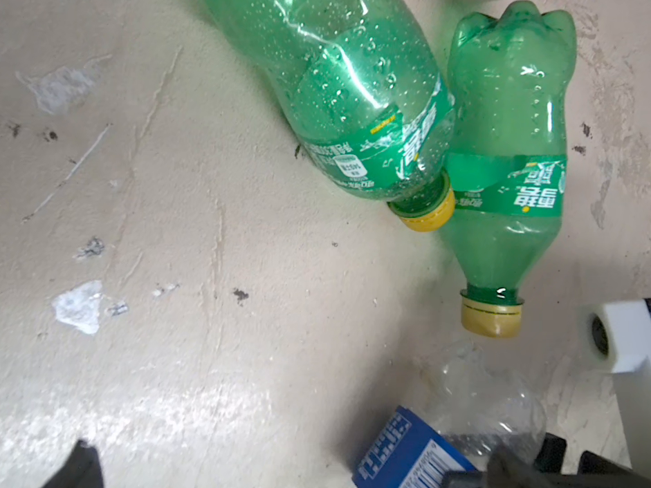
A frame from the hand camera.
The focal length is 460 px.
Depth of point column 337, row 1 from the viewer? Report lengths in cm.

About 14.0 centimetres.

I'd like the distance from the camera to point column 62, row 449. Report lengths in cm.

Point column 62, row 449 sits about 16.3 centimetres away.

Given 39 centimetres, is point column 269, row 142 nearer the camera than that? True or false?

true

